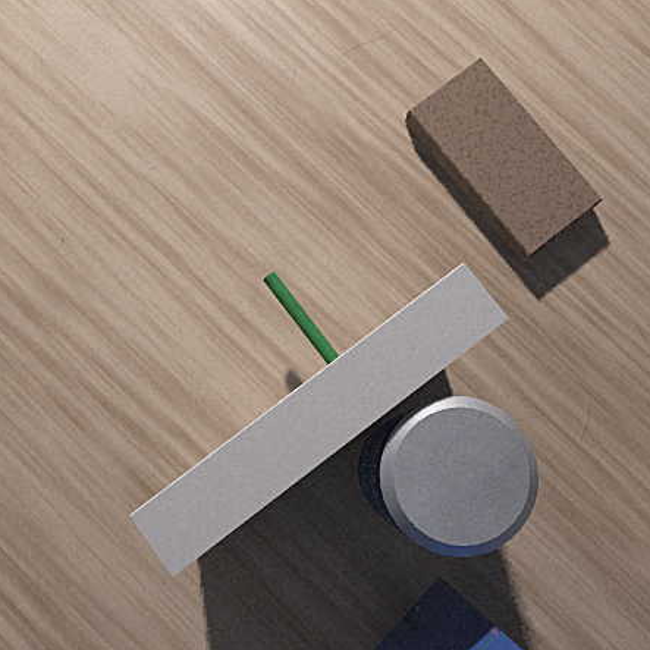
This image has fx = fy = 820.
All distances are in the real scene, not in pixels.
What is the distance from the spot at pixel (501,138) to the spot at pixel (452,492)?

21 cm

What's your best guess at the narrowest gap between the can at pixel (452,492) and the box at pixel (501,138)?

9 cm

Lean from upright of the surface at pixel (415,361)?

90°

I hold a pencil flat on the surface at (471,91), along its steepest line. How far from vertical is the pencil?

90°

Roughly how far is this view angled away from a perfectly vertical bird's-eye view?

9°

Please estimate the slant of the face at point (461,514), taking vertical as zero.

90°

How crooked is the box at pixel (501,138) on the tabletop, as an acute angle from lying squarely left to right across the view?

52°

